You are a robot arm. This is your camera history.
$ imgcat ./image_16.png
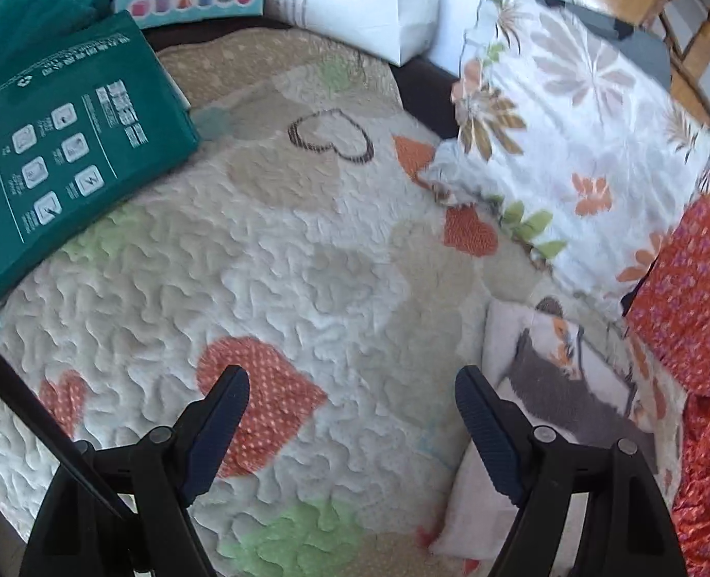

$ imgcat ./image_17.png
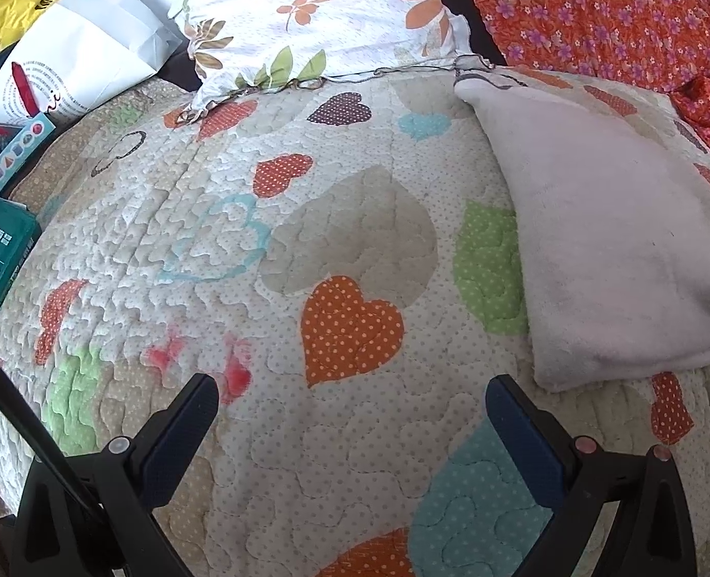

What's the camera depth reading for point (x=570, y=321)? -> 107 mm
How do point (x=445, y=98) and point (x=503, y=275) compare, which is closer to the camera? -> point (x=503, y=275)
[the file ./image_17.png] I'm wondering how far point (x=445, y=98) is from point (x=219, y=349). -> 329 mm
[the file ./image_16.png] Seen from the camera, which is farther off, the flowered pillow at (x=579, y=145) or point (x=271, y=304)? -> the flowered pillow at (x=579, y=145)
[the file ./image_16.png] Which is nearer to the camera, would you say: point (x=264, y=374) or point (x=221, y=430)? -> point (x=221, y=430)
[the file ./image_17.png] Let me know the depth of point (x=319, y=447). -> 127 mm
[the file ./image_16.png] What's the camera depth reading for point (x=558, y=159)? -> 337 mm
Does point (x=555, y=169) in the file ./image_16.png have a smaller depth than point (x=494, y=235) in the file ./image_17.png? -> no
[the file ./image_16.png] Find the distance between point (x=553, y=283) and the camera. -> 390 mm
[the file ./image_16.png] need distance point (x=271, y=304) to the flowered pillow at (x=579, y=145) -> 436 mm
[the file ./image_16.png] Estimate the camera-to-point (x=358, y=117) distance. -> 403 mm
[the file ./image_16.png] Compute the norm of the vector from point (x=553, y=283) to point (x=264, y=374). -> 399 mm
